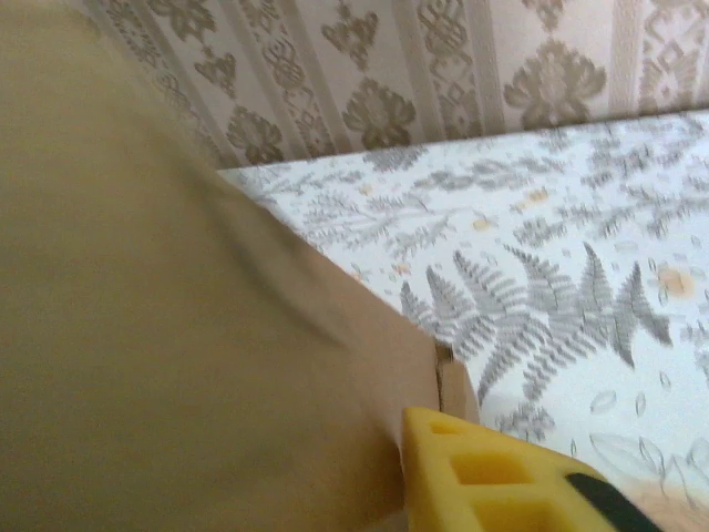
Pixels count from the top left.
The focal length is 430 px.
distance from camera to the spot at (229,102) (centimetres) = 42
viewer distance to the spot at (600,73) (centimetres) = 30
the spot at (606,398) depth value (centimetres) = 18
